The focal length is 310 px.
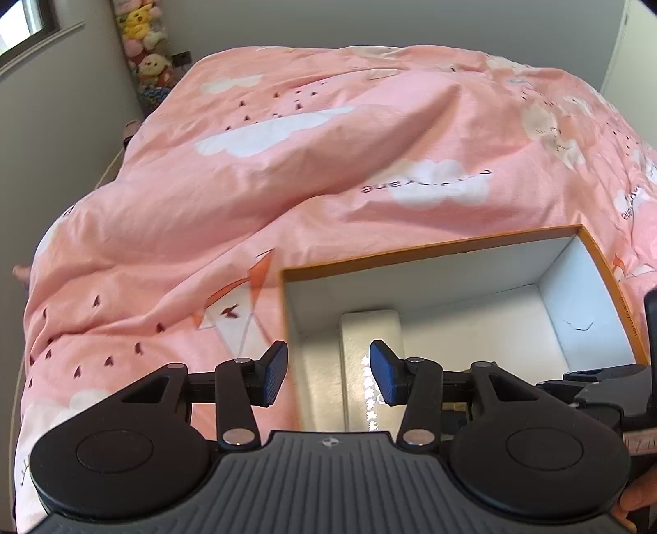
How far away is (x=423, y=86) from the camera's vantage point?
374 mm

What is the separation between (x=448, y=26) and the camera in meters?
1.248

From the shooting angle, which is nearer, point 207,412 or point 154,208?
point 207,412

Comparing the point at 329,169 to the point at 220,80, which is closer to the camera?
the point at 329,169

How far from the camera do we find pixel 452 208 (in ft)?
1.077

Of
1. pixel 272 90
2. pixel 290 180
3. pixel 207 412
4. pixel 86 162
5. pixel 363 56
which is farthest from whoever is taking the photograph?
pixel 86 162

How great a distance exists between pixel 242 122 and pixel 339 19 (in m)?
1.411

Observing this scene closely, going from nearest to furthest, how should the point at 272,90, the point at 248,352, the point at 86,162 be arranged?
the point at 248,352
the point at 272,90
the point at 86,162

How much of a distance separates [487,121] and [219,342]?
457 mm

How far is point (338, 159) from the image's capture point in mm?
348

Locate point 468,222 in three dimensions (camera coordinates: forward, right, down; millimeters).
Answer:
(333, 164, -62)

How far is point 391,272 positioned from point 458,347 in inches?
4.93

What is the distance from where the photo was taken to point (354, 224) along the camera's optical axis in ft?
1.128

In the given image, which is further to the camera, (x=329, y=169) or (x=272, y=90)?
(x=272, y=90)

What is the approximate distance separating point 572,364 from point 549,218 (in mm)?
190

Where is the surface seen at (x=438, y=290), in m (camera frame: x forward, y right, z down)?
(0.280, 0.104, 0.015)

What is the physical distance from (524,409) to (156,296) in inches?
13.18

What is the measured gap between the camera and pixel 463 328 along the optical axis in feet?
0.980

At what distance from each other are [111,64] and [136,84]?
0.258 metres

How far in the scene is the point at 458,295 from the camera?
29.8 centimetres

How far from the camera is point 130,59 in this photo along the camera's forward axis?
1.118m

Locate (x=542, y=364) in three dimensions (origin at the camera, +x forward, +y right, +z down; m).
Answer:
(0.269, 0.236, 0.099)

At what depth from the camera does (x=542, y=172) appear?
1.100 feet
